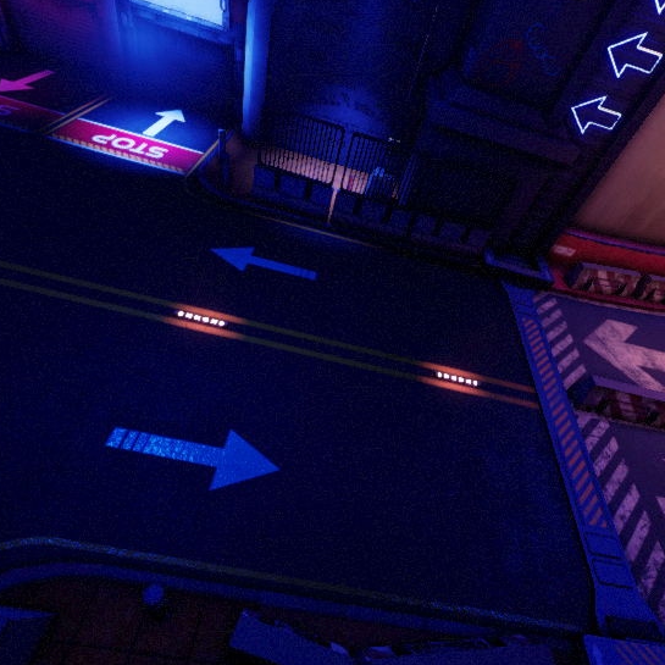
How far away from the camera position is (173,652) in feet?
16.9

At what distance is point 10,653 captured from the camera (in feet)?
14.8

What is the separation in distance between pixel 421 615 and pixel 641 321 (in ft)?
41.5

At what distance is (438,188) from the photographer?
38.1ft

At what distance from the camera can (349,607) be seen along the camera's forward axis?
580 centimetres

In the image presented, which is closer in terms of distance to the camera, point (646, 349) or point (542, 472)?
point (542, 472)

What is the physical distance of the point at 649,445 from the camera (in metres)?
9.33

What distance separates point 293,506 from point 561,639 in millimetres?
4682

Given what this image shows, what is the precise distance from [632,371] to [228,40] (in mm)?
18249

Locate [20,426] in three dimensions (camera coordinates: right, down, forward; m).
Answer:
(-5.14, 1.54, 6.78)

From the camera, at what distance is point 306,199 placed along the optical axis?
12488 mm

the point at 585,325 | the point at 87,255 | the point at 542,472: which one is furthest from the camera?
the point at 585,325

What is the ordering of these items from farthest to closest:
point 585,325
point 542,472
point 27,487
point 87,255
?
point 585,325 → point 87,255 → point 542,472 → point 27,487

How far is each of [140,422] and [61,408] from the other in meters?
1.34

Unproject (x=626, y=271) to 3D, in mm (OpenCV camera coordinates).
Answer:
(10352, -2154, 13134)

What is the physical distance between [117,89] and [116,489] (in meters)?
16.7

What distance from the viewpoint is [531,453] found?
847 cm

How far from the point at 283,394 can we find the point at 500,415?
506cm

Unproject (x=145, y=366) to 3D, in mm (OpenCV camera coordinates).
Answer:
(-3685, 667, 7989)

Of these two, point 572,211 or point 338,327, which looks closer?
point 338,327

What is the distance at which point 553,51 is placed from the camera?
973 cm

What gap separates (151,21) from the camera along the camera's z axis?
1509 cm
